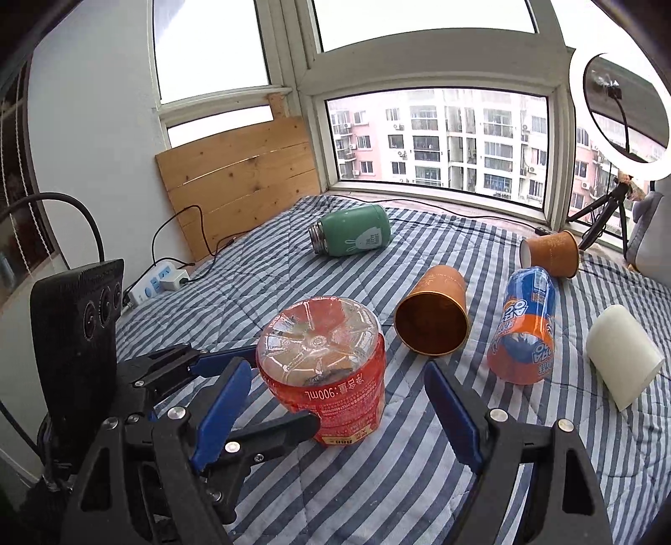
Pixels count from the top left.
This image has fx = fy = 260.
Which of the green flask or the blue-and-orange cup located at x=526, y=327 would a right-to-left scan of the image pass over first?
The blue-and-orange cup.
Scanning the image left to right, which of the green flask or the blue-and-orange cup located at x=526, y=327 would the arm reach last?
The blue-and-orange cup.
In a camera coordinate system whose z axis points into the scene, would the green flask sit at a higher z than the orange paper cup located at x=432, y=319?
Yes.
